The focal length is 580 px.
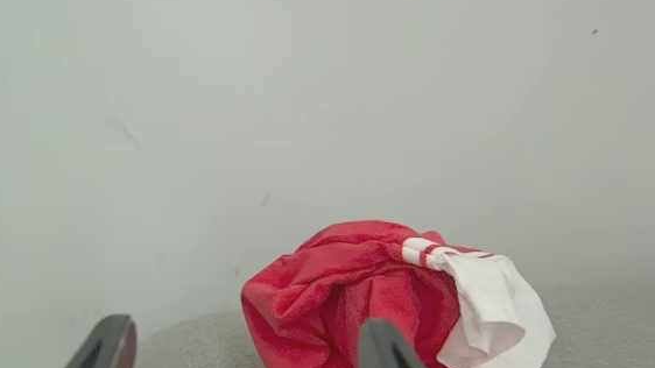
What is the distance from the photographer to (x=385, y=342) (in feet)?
0.320

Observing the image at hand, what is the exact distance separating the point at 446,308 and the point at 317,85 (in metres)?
0.384

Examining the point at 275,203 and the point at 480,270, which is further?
the point at 275,203

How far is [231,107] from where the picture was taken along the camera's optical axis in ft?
2.015

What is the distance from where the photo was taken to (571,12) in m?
0.705

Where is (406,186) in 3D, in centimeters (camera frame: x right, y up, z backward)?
(9.0, -0.6, -71.2)

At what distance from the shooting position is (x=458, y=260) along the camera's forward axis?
28.9 centimetres

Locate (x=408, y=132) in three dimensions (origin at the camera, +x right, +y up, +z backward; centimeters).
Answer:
(8.8, 5.6, -69.0)

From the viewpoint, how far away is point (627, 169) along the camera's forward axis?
2.642 ft

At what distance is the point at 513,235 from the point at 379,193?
8.25 inches

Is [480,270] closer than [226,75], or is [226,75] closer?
[480,270]

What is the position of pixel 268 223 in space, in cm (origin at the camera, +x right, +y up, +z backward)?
(-7.2, -4.5, -66.9)

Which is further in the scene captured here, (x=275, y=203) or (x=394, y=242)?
(x=275, y=203)

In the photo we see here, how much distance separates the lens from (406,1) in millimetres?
641

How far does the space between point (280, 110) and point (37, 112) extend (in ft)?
0.809

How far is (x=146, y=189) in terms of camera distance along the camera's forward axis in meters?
0.608

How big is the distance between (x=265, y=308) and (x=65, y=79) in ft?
1.244

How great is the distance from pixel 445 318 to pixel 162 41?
0.409 metres

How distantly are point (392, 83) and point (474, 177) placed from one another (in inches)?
6.55

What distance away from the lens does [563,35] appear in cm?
71.1

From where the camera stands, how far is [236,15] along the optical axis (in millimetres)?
589
